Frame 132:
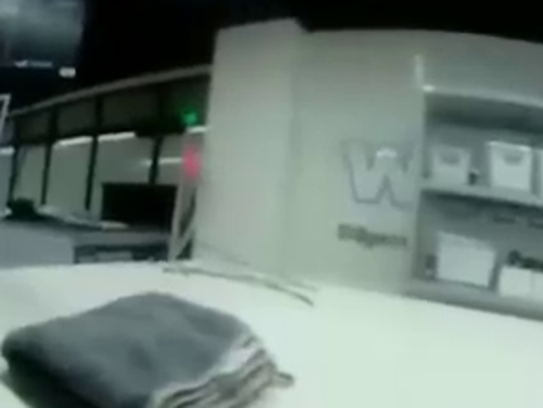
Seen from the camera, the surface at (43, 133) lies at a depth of 462cm.
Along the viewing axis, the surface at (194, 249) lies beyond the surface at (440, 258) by 107cm.
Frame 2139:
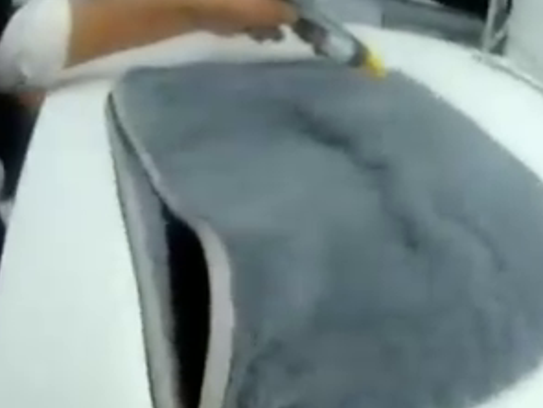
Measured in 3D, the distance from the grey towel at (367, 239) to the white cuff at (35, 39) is 34cm.
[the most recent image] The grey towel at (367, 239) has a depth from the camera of 21cm.
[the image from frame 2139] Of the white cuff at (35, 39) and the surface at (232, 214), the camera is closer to the surface at (232, 214).
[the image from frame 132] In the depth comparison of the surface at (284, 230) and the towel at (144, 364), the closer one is the towel at (144, 364).
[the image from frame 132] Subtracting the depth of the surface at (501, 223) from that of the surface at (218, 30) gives 114cm.
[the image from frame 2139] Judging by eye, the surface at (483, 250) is 21cm from the camera.
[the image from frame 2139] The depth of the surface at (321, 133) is 29cm.
